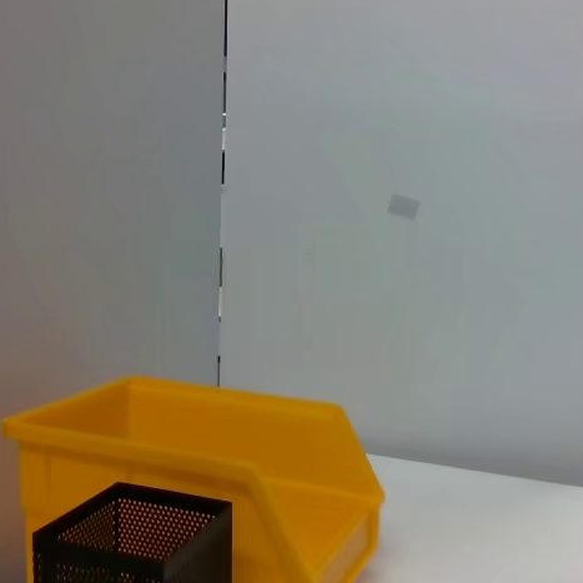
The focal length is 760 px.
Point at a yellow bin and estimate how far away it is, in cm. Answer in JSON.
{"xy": [284, 458], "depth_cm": 54.9}
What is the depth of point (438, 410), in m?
0.796
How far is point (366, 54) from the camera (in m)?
0.770
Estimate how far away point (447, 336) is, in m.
0.782
